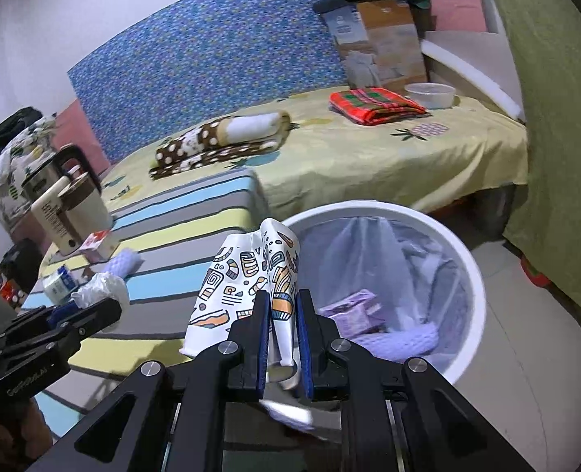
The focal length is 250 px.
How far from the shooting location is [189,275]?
0.902 ft

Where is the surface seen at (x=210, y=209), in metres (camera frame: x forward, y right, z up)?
(0.380, -0.125, 0.041)

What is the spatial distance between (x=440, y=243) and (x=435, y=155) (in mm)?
420

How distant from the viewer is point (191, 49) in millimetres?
1033

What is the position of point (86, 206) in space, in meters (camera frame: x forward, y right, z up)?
(0.382, -0.410, 0.061)

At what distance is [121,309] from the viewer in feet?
0.484

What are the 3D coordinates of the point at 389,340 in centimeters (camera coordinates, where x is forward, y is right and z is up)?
(24.6, 11.1, -11.5)

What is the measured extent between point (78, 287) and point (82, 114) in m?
1.532

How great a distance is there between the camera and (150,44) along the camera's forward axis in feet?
3.120

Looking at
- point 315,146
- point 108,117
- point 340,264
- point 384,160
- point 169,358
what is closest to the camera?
point 169,358

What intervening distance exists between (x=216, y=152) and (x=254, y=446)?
0.784 meters

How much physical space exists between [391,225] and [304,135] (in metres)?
0.575

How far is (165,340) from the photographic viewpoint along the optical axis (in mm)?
209

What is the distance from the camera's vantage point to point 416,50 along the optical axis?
82.6 centimetres

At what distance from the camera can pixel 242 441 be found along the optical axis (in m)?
0.161

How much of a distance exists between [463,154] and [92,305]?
30.07 inches

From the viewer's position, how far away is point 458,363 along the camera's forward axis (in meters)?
0.128

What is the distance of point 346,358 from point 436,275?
21.5 cm

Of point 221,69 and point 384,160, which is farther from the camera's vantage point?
point 221,69

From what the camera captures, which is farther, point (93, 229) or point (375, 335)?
point (93, 229)

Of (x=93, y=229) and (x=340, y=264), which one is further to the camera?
(x=93, y=229)

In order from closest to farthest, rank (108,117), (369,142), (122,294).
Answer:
1. (122,294)
2. (369,142)
3. (108,117)

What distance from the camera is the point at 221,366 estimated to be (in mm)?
67
